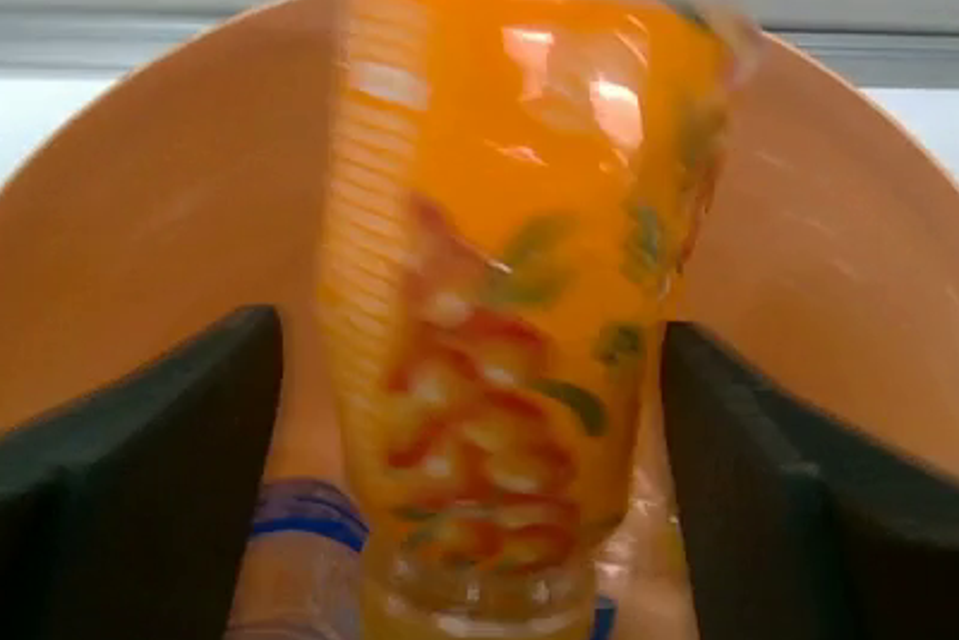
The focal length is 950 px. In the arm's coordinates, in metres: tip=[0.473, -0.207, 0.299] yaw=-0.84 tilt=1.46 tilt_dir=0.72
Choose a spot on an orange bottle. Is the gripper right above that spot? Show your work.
Orange bottle: at (516, 346)
Where the gripper would land: (465, 339)
Gap right in the picture ≈ 0.008 m
Gap up in the picture ≈ -0.008 m
Picture right, in the arm's axes = (cos(yaw), sin(yaw)) = (cos(-0.84), sin(-0.84)) = (0.667, -0.745)
Picture up, in the arm's axes = (-sin(yaw), cos(yaw)) = (0.745, 0.667)
Move = gap right × picture right + gap up × picture up = 0.008 × (0.667, -0.745) + (-0.008) × (0.745, 0.667) = (-0.001, -0.011) m
Target = tip + move = (0.473, -0.207) + (-0.001, -0.011) = (0.472, -0.218) m
Length of the move = √((-0.001)² + (-0.011)²) = 0.011 m
Lined up (within 0.02 m)? 0.011 < 0.02, so yes
